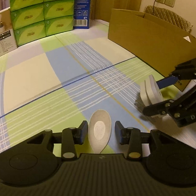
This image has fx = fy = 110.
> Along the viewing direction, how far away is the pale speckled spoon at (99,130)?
The depth is 15.4 centimetres.
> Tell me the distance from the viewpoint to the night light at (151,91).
That's 15.4 centimetres.
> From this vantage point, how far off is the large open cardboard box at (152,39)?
It's about 24.9 centimetres away.
